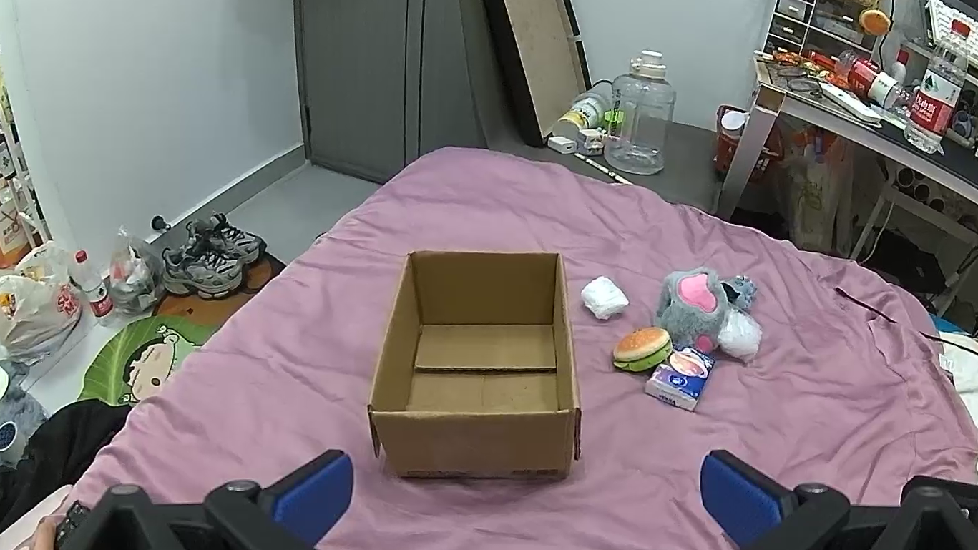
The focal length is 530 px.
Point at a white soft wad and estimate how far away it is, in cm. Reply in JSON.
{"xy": [604, 298], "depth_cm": 58.4}
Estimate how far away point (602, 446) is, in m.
0.46
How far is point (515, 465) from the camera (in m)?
0.41
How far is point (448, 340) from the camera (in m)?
0.55
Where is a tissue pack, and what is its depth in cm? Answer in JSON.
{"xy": [682, 378], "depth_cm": 49.6}
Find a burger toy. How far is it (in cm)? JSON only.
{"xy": [642, 348], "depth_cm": 51.2}
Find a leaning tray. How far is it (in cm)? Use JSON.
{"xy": [535, 37], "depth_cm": 99.8}
